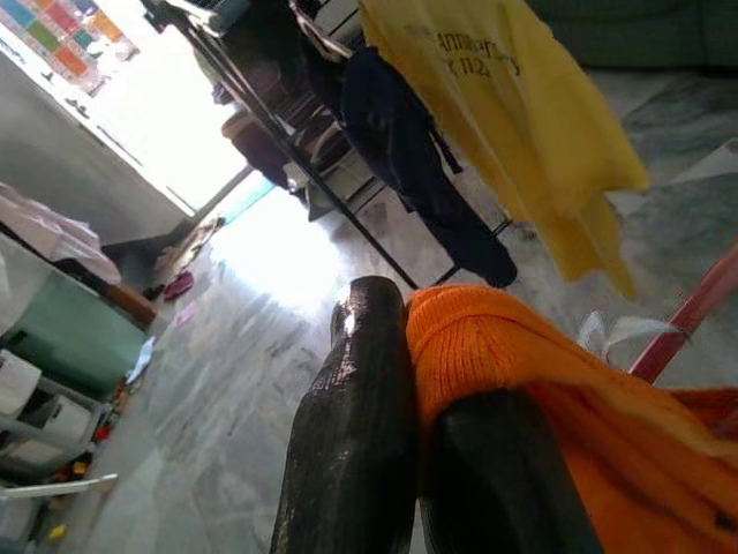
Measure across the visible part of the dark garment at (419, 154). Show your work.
Real size ≈ 9.3 cm
Endpoints: (384, 181), (441, 138)
Apparent size = sqrt((441 - 384)^2 + (181 - 138)^2) = 71 px
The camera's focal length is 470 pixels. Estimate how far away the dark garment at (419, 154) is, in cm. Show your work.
Depth = focal length * real size / apparent size = 470 * 9.3 / 71 = 61.6 cm
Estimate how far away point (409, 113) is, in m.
0.555
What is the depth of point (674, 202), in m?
1.019
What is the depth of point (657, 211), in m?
1.027
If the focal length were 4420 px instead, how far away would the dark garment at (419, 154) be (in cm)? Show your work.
Depth = focal length * real size / apparent size = 4420 * 9.3 / 71 = 579.0 cm
